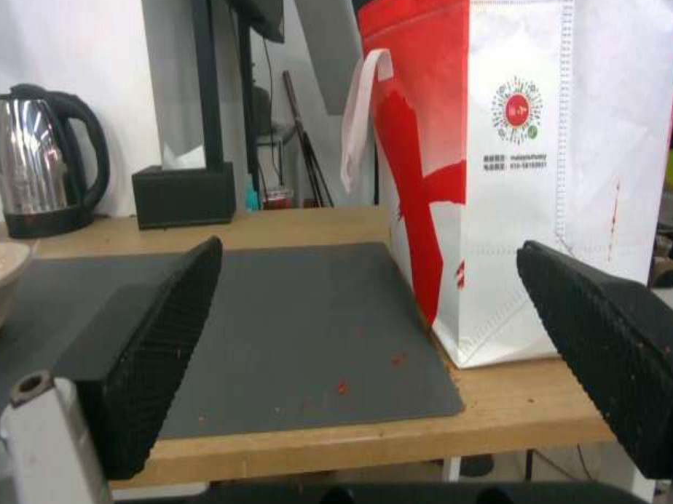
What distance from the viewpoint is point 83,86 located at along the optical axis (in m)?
0.827

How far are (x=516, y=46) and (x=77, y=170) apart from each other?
88.8 centimetres

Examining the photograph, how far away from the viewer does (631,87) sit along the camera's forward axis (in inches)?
11.95

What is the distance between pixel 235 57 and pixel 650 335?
1.487m

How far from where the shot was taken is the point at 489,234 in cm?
33.2

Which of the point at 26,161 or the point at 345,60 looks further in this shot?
the point at 345,60

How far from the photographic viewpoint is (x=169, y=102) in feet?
2.996

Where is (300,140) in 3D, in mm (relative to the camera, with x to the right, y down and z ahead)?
(-297, -688, 2937)

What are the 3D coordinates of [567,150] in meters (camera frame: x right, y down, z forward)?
(0.208, -0.069, 0.315)

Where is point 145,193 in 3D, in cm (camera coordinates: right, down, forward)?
(-41.9, -9.6, 77.6)

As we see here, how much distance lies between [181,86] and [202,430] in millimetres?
867

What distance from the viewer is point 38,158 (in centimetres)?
73.5

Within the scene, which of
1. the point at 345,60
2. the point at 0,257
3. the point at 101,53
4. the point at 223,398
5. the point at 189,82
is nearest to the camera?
the point at 223,398

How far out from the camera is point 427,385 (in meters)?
0.343

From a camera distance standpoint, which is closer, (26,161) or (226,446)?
(226,446)

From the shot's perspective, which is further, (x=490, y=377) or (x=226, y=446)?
(x=490, y=377)

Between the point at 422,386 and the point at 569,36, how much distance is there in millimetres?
270

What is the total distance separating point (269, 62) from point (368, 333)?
8.774 ft

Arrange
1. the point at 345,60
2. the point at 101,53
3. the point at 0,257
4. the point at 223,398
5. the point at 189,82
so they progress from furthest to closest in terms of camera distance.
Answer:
the point at 345,60
the point at 189,82
the point at 101,53
the point at 0,257
the point at 223,398

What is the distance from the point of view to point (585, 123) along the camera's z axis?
0.310 metres

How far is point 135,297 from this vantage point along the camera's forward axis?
8.9 centimetres

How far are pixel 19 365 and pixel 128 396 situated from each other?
42.4 centimetres

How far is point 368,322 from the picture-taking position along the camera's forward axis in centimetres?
44.4
